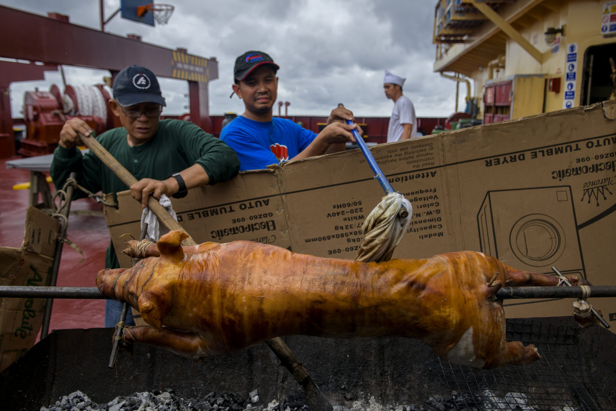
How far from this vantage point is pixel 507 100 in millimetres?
8281

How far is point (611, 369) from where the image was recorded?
1853 millimetres

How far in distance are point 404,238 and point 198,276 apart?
143cm

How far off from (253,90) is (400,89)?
3.86 metres

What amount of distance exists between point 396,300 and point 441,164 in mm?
1260

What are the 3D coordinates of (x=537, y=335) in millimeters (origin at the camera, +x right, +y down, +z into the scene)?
(1250, 706, 2105)

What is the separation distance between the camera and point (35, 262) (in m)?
2.06

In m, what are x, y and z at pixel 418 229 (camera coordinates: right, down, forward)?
(0.68, 0.15, 2.37)

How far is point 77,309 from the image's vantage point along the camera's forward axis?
3.95 metres

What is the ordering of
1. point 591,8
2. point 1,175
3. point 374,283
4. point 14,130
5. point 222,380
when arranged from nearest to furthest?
point 374,283
point 222,380
point 591,8
point 1,175
point 14,130

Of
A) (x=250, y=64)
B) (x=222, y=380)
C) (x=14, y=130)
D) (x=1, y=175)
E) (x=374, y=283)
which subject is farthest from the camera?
(x=14, y=130)

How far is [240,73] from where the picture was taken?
2.57 meters

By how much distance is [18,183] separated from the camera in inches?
371

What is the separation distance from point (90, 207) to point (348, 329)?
769cm

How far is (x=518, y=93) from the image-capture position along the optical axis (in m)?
7.62

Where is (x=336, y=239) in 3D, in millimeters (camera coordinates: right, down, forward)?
(180, 213, 2393)

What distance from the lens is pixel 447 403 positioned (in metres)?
1.97

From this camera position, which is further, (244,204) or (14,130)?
(14,130)

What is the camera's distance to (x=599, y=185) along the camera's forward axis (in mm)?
2264

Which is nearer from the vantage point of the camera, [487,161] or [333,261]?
[333,261]

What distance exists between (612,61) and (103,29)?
1058 cm

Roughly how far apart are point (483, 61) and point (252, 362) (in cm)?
1629
